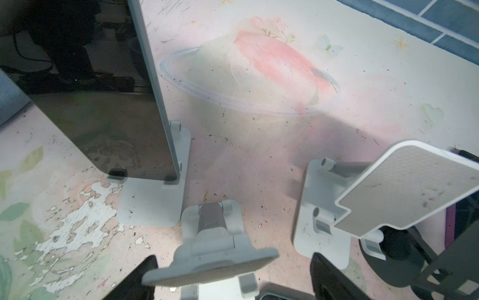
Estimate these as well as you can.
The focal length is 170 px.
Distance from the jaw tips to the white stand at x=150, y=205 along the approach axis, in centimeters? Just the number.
8.5
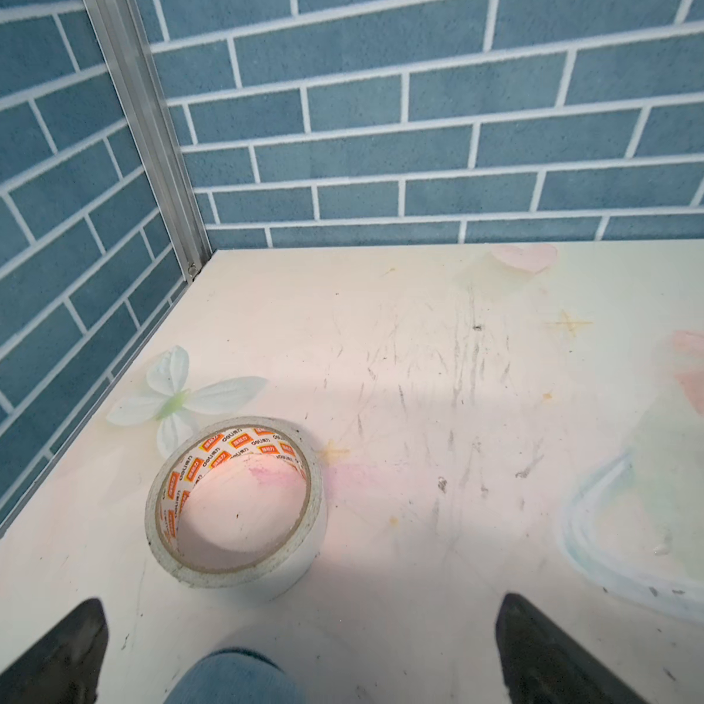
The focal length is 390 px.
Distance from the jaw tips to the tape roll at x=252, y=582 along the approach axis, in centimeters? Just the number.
5.7
